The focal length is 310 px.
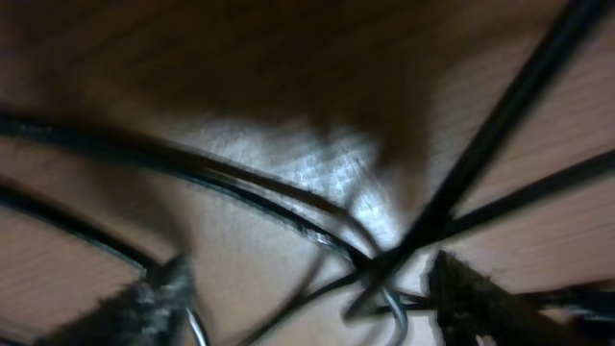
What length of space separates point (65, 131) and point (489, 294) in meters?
0.109

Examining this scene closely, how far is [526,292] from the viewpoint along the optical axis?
140mm

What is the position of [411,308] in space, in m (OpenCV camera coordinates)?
(0.047, 0.061, 0.137)

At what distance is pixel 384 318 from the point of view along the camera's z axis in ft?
0.464

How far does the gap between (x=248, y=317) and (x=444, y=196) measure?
0.093 m

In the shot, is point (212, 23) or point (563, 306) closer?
point (212, 23)

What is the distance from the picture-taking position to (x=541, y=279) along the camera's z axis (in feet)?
0.442

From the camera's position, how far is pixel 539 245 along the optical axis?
0.121 metres

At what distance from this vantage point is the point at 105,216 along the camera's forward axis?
94 mm

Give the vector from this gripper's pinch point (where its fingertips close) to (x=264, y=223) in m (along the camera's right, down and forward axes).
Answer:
(-0.013, -0.018, 0.007)

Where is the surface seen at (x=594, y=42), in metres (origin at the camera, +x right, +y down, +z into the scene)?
(0.072, -0.032, 0.077)

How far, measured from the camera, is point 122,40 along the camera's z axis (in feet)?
0.220

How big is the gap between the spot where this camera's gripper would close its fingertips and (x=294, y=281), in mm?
27

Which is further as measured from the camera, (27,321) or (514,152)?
(27,321)

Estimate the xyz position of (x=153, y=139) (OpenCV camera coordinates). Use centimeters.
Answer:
(-4.0, -0.8, 8.1)

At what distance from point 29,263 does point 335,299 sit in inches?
4.34

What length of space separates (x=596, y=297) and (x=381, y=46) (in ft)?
0.537

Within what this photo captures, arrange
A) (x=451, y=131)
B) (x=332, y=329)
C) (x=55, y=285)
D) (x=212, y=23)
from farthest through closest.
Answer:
(x=332, y=329), (x=55, y=285), (x=451, y=131), (x=212, y=23)

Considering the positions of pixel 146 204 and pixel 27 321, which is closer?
pixel 146 204

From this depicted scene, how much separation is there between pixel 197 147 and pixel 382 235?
0.068m

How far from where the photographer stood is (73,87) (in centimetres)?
7.2

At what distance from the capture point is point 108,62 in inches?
2.74

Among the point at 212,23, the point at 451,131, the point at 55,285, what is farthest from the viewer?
the point at 55,285

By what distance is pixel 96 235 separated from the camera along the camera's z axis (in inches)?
3.83

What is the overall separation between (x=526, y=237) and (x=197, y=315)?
13.3cm

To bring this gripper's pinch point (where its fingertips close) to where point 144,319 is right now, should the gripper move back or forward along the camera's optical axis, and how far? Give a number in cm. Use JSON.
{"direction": "back", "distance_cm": 2.1}

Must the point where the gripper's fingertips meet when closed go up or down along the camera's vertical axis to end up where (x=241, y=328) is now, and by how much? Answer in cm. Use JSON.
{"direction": "down", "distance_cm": 3.4}
